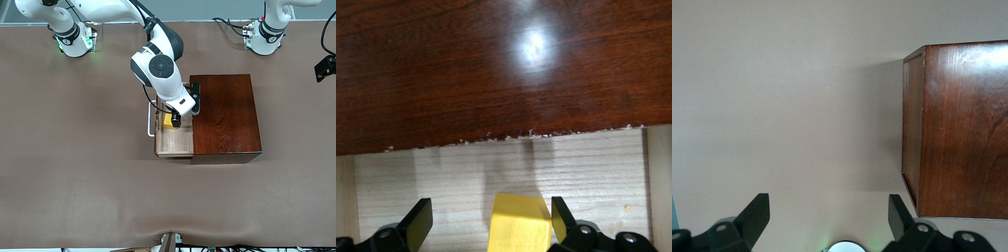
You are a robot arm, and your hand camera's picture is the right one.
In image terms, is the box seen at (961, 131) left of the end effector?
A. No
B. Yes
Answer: A
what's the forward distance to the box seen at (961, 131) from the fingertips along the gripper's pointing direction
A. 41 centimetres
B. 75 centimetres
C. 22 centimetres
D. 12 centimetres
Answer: C
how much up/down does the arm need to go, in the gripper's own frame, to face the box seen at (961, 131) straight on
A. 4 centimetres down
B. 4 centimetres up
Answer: B
